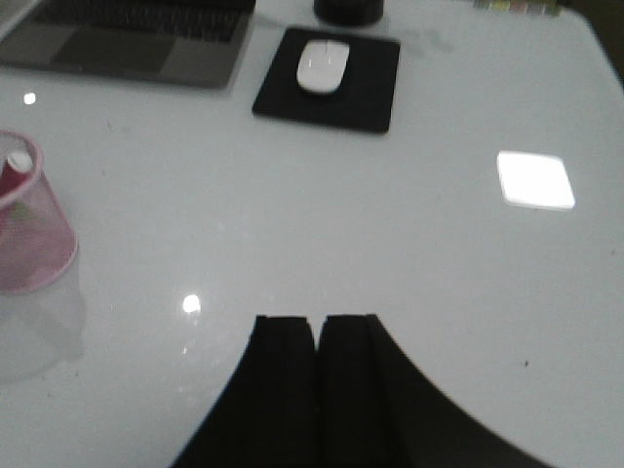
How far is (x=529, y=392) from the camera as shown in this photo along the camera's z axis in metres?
0.36

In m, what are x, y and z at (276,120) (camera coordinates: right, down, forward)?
(-0.039, -0.122, 0.574)

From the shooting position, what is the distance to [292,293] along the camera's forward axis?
16.27 inches

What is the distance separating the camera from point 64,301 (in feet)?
1.30

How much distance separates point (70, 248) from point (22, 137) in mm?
99

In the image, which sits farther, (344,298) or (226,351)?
(344,298)

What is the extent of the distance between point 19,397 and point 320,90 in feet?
1.44

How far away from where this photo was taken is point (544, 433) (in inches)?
13.60

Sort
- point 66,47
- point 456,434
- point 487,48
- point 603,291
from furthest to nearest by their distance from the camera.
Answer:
point 487,48
point 66,47
point 603,291
point 456,434

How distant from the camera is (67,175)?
1.627 feet

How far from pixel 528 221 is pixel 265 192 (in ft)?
0.87

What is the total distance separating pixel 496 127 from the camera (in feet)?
1.92

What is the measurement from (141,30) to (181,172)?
287 millimetres

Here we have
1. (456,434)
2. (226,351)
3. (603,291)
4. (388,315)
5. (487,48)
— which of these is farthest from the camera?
(487,48)

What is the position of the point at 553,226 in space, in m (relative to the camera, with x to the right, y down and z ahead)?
(0.242, 0.004, 0.479)

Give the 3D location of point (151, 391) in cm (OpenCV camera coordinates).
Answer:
(-11.4, 12.3, 35.2)

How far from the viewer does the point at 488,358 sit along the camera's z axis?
382 millimetres

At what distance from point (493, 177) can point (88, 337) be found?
1.391ft

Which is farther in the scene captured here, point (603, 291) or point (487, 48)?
point (487, 48)

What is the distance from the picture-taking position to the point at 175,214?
467mm

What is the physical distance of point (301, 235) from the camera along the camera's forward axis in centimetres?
45.7

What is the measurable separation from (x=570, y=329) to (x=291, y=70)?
449 mm

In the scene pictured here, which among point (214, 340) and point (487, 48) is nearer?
point (214, 340)
